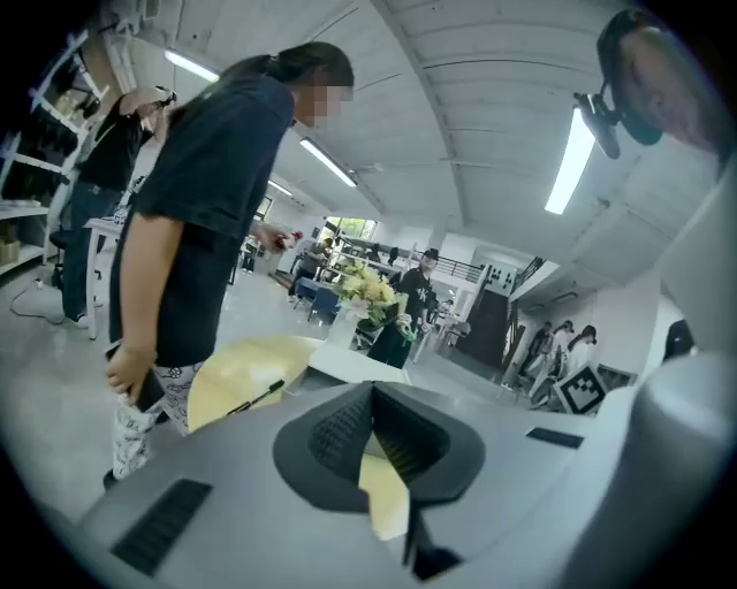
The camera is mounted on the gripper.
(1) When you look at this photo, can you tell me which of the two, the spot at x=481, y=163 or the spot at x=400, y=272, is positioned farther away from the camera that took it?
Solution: I think the spot at x=400, y=272.
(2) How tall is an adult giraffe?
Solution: An adult giraffe is usually about 4.3 to 5.5 metres tall.
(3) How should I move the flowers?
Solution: Hold the vase steady with a gentle grip and keep it upright so the blooms aren't crushed.
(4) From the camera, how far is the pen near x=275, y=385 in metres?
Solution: Depth: 0.31 m.
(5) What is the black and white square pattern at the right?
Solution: It's a printed square marker, like the ones cameras use for tracking.
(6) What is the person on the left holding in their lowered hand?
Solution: It looks like a dark mobile phone.
